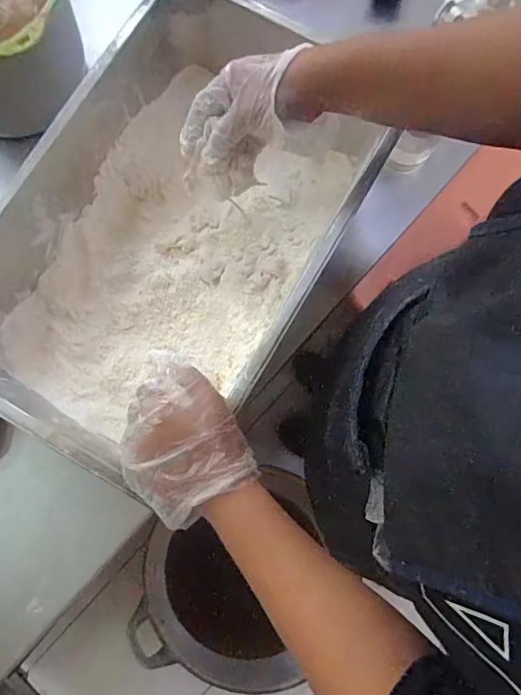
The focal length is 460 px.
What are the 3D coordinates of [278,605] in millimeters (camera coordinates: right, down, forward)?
(13, 203, 346)

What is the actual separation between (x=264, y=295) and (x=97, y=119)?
0.29 meters

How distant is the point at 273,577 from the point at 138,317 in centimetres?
36.2

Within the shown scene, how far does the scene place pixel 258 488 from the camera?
16.23 inches

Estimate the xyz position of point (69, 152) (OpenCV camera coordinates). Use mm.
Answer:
(-228, -227, 538)

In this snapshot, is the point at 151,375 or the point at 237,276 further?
the point at 237,276

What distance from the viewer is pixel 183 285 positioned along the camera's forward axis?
58.6cm

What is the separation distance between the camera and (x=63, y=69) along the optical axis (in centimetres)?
61.9

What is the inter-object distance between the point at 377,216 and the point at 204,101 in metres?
0.39

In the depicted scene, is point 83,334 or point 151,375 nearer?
point 151,375

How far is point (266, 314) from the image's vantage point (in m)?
0.55

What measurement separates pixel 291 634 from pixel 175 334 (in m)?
0.37

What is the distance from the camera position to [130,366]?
572 mm

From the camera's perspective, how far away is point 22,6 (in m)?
0.57

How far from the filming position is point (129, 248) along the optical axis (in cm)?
61.0

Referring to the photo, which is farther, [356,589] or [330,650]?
[356,589]

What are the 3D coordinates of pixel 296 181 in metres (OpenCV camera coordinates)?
(0.046, -0.227, 0.657)

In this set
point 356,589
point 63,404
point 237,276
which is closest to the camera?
point 356,589

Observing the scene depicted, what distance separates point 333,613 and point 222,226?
461mm

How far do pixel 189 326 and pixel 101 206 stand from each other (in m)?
0.20

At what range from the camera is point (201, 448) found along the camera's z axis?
393 millimetres

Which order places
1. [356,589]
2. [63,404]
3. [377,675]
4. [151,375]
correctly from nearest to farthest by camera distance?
[377,675], [356,589], [151,375], [63,404]

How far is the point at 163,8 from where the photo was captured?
55.3 centimetres
